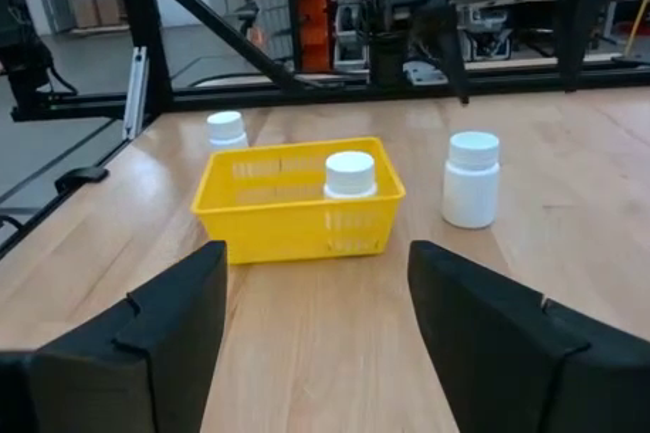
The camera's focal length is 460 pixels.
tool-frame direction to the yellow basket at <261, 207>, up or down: down
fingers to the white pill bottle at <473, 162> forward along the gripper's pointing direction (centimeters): 23.6
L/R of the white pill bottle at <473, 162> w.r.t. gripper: right
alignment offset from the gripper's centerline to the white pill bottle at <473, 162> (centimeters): 14.2 to the right, 5.5 down
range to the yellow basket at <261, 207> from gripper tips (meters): 0.216
